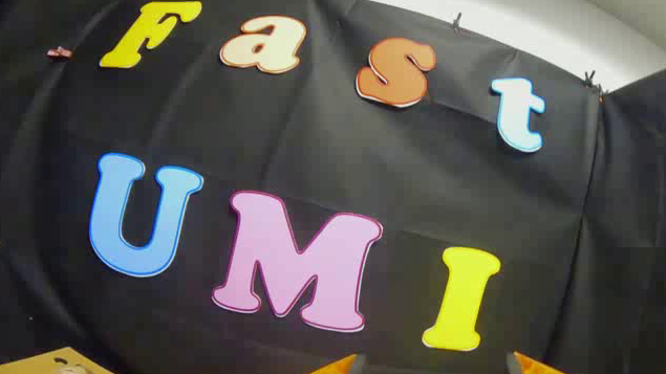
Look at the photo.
**is the point at (x=429, y=245) more distant from the lens than the point at (x=515, y=12)
(Y/N)**
N.

**Estimate how far from the lens the point at (x=387, y=114) is.**
0.942 m.

**Let me know the depth of the point at (x=430, y=35).**
1.050 m.

